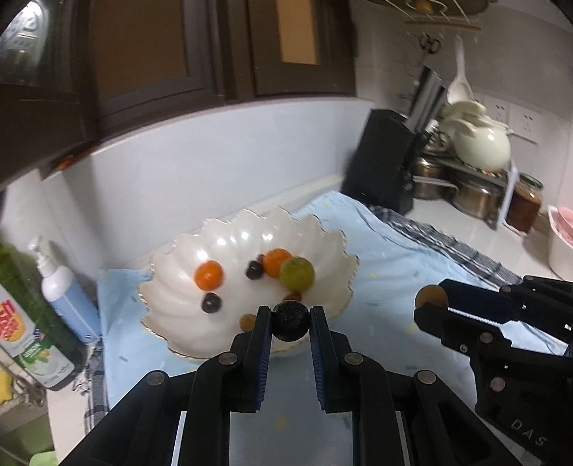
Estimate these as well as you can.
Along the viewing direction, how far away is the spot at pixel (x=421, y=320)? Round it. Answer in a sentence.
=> In this image, the depth of the spot at pixel (x=421, y=320) is roughly 11 centimetres.
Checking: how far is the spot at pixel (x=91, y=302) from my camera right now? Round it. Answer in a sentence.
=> The z-distance from the camera to the spot at pixel (x=91, y=302) is 26 centimetres.
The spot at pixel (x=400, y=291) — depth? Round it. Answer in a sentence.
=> From the lens, the spot at pixel (x=400, y=291) is about 31 centimetres away.
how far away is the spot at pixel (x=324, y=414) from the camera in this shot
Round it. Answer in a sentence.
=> Measured from the camera, the spot at pixel (x=324, y=414) is 18 centimetres away.
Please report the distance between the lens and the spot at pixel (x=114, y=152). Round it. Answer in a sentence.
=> The spot at pixel (x=114, y=152) appears at a camera distance of 26 centimetres.
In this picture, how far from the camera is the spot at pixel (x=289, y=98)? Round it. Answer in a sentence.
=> The camera sees the spot at pixel (x=289, y=98) at a depth of 46 centimetres.
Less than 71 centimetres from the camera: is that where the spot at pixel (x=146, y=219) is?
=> Yep.
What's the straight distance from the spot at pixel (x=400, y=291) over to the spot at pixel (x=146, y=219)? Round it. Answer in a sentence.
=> The estimated distance from the spot at pixel (x=146, y=219) to the spot at pixel (x=400, y=291) is 40 centimetres.
